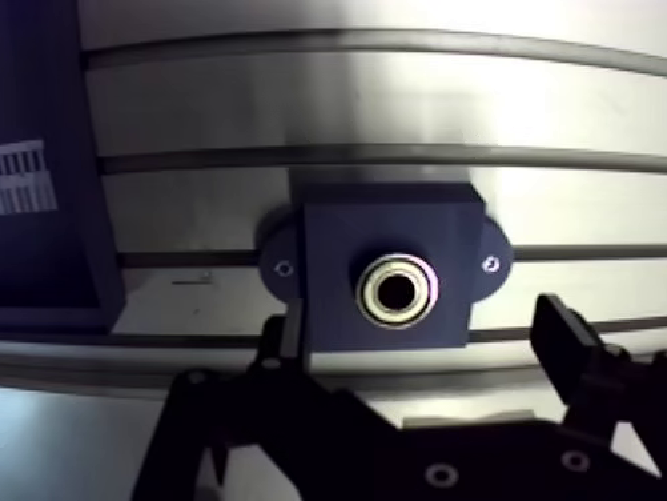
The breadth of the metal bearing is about 3 cm.
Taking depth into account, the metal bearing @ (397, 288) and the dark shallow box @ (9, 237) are 19 cm apart.
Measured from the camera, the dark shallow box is 22 cm away.
